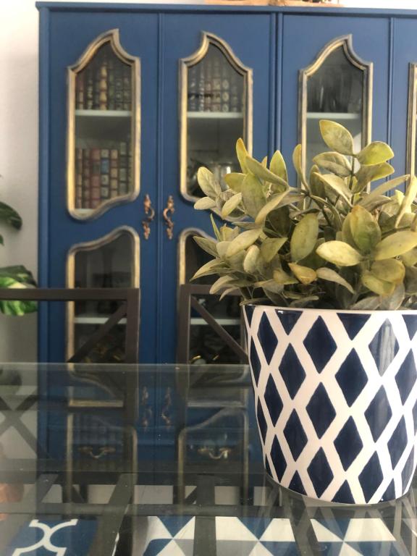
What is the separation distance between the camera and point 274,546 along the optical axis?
337 mm

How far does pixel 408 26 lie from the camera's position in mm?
1750

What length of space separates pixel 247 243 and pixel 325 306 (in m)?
0.09

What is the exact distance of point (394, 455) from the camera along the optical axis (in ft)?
1.24

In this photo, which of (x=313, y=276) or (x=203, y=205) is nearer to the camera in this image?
(x=313, y=276)

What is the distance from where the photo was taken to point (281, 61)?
69.6 inches

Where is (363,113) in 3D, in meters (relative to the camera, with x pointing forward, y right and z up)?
(1.80, 0.56, 0.59)

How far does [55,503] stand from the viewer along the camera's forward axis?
40cm

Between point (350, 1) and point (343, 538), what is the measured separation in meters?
2.33

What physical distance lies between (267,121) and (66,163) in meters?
0.73

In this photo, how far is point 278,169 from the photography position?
389mm

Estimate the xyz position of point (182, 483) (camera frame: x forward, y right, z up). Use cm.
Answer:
(43, -2, -18)

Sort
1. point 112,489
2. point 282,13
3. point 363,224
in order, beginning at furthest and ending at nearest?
point 282,13
point 112,489
point 363,224

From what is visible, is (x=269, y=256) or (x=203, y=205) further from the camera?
(x=203, y=205)

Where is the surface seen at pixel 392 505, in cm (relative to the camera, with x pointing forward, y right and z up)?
(39, 14, -18)

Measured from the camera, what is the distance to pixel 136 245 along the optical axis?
178 cm

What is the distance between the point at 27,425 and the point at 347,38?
170 centimetres

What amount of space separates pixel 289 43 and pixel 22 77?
45.2 inches

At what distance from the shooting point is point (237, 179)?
0.40m

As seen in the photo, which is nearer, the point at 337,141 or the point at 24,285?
the point at 337,141

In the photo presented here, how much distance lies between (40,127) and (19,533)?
5.39 ft

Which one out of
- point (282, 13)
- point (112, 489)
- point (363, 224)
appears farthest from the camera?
point (282, 13)

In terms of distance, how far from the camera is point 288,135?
1785 millimetres
